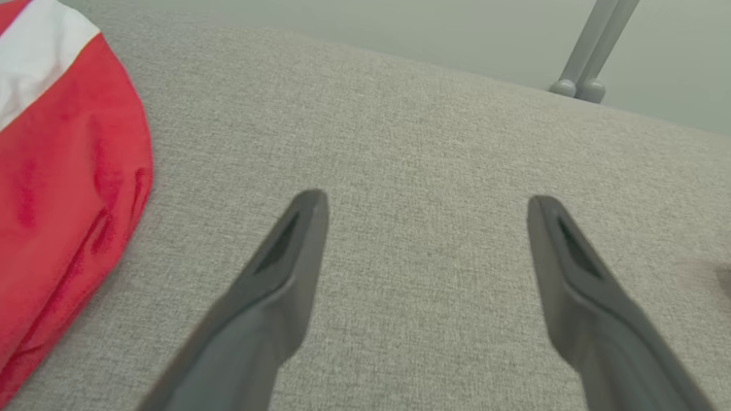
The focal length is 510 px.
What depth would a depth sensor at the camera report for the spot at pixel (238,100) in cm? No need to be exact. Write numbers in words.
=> thirty centimetres
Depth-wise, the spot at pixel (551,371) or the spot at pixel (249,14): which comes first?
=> the spot at pixel (551,371)
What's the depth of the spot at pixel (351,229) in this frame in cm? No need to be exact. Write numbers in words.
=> twenty-four centimetres
